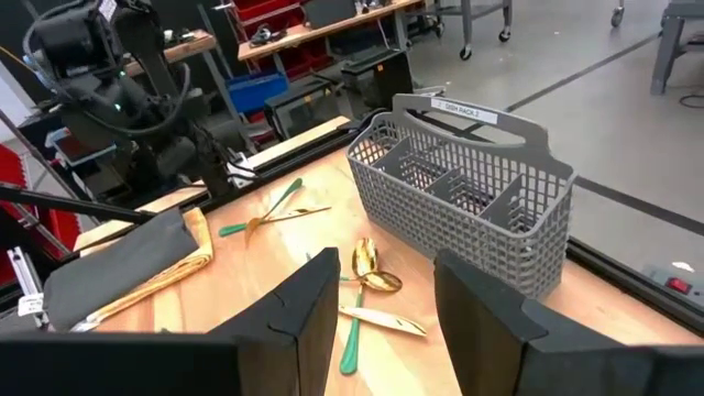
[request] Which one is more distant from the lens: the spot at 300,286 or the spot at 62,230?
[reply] spot at 62,230
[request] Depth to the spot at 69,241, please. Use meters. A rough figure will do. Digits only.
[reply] 1.6
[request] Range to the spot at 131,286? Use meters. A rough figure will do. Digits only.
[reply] 0.6
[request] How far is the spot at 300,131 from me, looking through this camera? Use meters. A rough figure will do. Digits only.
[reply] 2.5
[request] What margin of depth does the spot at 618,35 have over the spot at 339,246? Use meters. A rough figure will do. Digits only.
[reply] 2.5
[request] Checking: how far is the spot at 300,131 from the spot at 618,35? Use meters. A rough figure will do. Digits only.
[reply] 3.0
